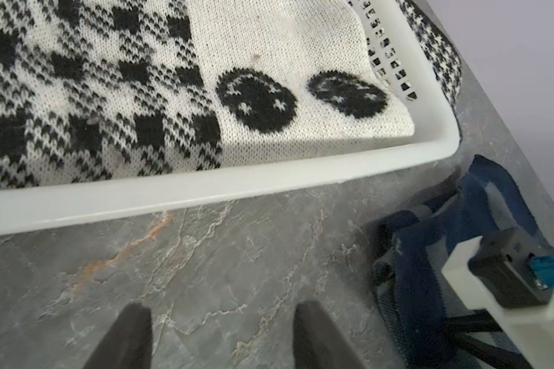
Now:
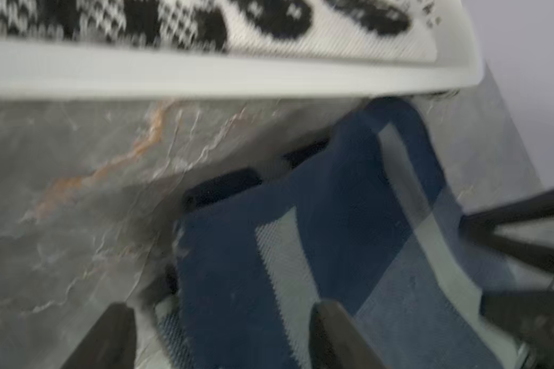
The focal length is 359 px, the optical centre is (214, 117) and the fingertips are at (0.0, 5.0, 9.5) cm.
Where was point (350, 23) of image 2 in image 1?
[331, 108]
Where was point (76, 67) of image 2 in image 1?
[95, 199]
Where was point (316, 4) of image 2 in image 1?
[300, 93]
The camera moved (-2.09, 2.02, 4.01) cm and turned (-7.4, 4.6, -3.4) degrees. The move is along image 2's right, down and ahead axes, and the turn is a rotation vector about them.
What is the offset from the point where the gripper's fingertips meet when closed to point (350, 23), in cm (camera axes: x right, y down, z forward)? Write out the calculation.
Match in image 1: (331, 108)
Lens distortion: small
With the camera's turn undone = (331, 108) rotated by (7.4, -4.6, 3.4) degrees = (303, 68)
Disparity in x = 303 − 350 = -47 px
Pixels from centre = 303 − 214 = 89 px
Depth = (focal length × move right − pixels from centre × move ahead) / disparity = (359 × (-2.09) − 89 × 4.01) / (-47) = (-750.31 − 356.89) / (-47) = -1107.2 / (-47) = 23.6 cm
Right of the camera ≈ 8.9 cm
Down from the camera ≈ -5.8 cm
From the fingertips = (right, down, depth) − fingertips = (8.9, -5.8, 23.6) − (0.0, 5.0, 9.5) = (8.9, -10.8, 14.1) cm
Is that point where the fingertips would close? no
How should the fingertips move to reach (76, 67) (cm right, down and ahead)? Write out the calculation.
Match in image 1: (95, 199)
Lens distortion: small, but non-square pixels can throw off triangulation
Depth by eye ≈ 9.2 cm
Right of the camera = (x − centre x) × depth / focal length = (76 − 214) × 9.2 / 359 = -3.5 cm
Down from the camera = (y − centre y) × depth / focal length = (67 − 117) × 9.2 / 359 = -1.3 cm
From the fingertips = (right, down, depth) − fingertips = (-3.5, -1.3, 9.2) − (0.0, 5.0, 9.5) = (-3.5, -6.3, -0.3) cm
Is that point where the fingertips would close? no
